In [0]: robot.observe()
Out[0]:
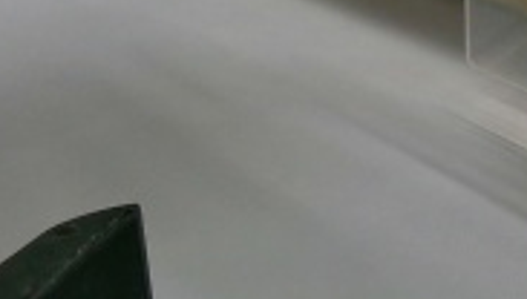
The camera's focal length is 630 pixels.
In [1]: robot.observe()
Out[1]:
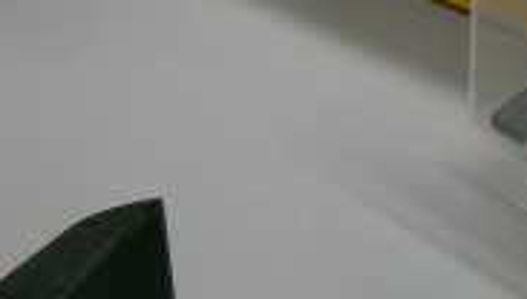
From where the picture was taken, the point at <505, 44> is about 0.17 m away.
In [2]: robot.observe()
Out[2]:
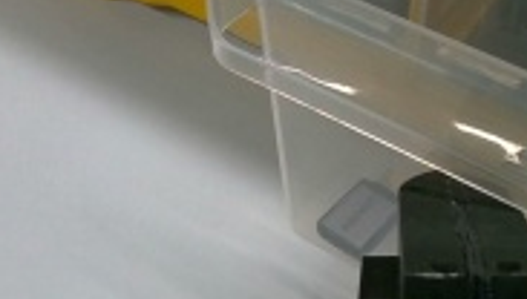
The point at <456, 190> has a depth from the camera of 0.11 m.
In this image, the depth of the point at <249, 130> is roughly 0.22 m.
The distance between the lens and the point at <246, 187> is 0.20 m.
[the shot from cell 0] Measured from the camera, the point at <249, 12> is 0.35 m away.
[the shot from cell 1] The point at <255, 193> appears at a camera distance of 0.23 m.
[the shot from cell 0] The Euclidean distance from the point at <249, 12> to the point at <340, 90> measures 0.10 m.
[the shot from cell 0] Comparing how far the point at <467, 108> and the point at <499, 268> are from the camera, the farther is the point at <467, 108>.
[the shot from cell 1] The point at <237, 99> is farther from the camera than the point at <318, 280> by 0.07 m.
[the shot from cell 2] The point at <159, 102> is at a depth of 0.23 m.
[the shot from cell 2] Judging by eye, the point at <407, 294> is 0.08 m from the camera.
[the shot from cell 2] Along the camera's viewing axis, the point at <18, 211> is 0.21 m out.
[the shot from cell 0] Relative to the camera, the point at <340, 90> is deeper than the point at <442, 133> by 0.04 m.
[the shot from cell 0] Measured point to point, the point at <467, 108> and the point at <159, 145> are 0.13 m apart.
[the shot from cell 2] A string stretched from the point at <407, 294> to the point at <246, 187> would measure 0.13 m.
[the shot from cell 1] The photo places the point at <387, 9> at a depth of 0.30 m.
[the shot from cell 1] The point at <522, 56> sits 0.17 m from the camera.
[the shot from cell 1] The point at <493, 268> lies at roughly 0.19 m from the camera.
